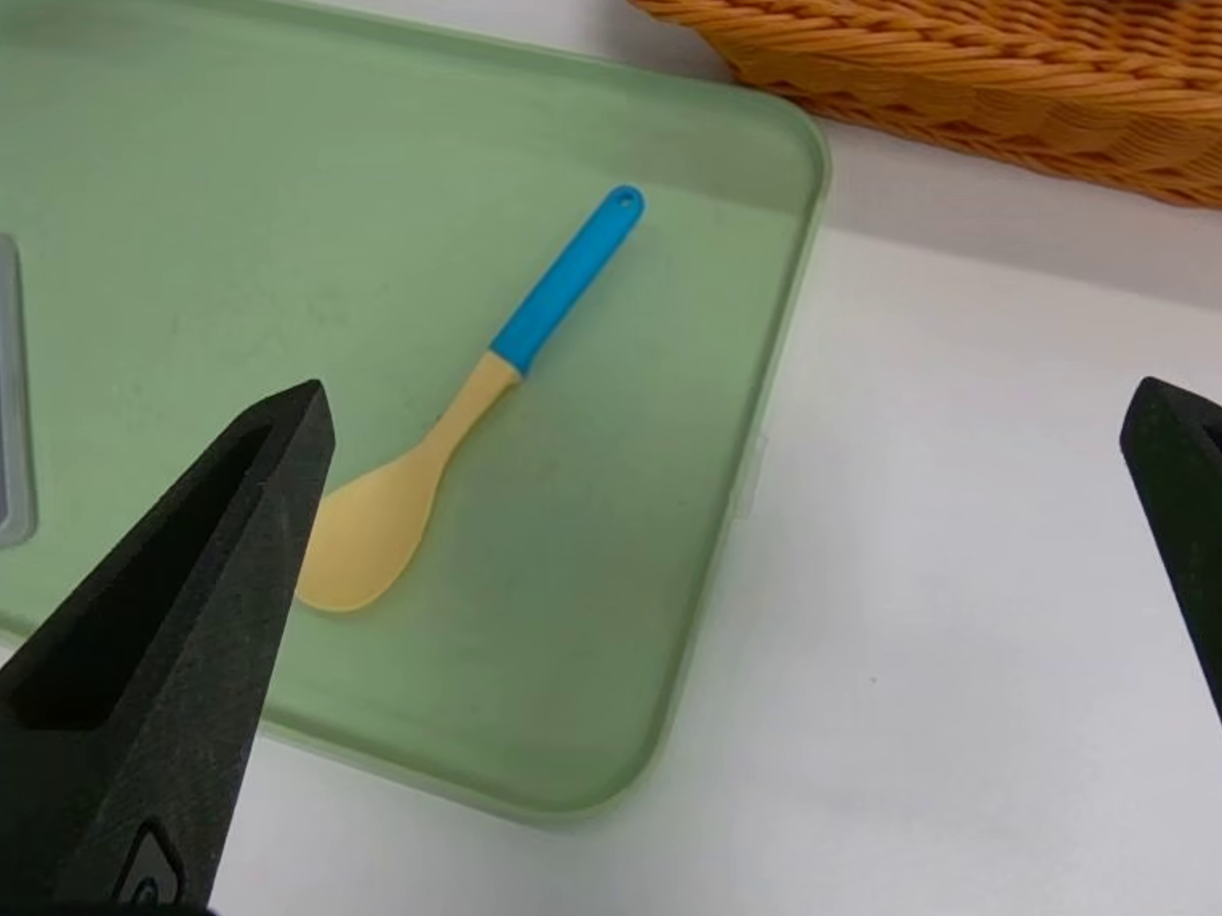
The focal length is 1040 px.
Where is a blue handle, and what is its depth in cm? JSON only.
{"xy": [601, 233], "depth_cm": 36.3}
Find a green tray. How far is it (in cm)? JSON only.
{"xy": [287, 181], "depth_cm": 40.6}
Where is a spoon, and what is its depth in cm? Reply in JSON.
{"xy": [373, 513], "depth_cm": 34.9}
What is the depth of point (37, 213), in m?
0.412
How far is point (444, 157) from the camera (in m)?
0.403
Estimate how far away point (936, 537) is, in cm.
33.7
